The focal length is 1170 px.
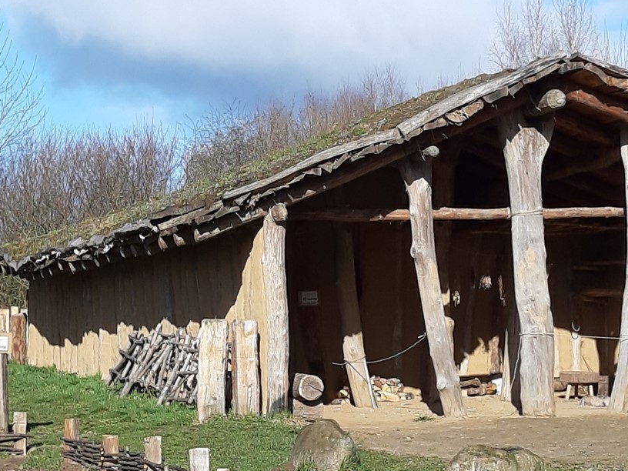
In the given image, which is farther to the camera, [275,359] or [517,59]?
[517,59]

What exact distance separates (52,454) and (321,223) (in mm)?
7507

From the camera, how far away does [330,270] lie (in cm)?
1785

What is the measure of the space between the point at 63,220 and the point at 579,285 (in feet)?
63.7

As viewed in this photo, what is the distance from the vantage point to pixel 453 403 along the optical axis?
14925 millimetres

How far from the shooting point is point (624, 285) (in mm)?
16966

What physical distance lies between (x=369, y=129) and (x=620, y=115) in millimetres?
3213

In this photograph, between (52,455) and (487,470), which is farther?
(52,455)

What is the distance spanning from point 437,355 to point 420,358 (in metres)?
3.35

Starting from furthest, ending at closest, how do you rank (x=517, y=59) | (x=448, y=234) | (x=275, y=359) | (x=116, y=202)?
(x=116, y=202), (x=517, y=59), (x=448, y=234), (x=275, y=359)

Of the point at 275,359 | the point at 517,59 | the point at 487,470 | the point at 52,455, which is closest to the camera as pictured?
the point at 487,470

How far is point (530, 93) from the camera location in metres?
14.7

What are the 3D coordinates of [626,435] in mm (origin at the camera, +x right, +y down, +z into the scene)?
(3483, 2244, 13048)

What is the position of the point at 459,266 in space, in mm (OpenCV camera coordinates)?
(2279, 498, 18454)

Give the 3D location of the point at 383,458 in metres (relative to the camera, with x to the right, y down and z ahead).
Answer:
(0.66, 2.13, 11.09)

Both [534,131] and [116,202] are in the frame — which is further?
[116,202]

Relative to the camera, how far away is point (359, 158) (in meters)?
13.9

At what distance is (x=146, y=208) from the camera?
56.2ft

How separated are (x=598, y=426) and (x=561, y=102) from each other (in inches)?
155

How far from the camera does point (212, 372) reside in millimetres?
13514

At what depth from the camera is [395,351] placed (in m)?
18.0

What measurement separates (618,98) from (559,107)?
95cm

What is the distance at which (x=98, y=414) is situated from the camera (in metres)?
15.0
